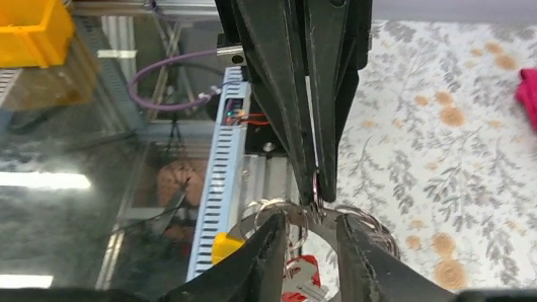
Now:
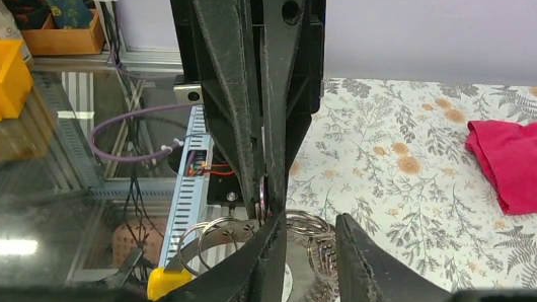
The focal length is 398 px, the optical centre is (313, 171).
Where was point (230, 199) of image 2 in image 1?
[267, 149]
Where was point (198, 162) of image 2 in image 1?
[235, 110]
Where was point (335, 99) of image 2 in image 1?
[377, 44]
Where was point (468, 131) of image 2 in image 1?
[519, 80]
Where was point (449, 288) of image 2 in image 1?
[483, 248]
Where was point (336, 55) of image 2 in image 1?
out of view
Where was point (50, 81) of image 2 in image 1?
[91, 25]
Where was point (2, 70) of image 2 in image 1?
[44, 17]
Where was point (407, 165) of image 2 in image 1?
[450, 117]
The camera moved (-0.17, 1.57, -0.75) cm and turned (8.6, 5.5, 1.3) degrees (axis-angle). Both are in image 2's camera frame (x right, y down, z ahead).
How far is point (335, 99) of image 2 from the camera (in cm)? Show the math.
Match in image 1: (377, 44)
Lens distortion: small
With the camera's turn undone = (377, 44) rotated by (-8.6, -5.5, -1.3) degrees = (335, 107)
Disparity in y = 107 - 99 = 8 px, too small to triangulate
Depth ≈ 75.7 cm
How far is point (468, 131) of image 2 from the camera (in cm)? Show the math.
Match in image 1: (519, 80)
Lens distortion: small
With the camera's turn undone = (519, 80) rotated by (-8.6, -5.5, -1.3) degrees = (467, 140)
Disparity in y = 140 - 131 = 9 px, too small to triangulate
Depth ≈ 73.2 cm
